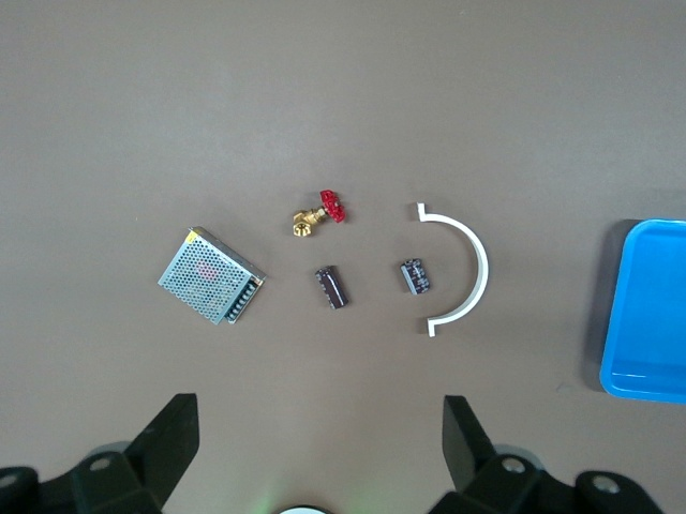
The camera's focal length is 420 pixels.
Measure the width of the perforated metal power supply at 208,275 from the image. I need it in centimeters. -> 12.7 cm
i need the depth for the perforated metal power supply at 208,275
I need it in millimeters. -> 615 mm
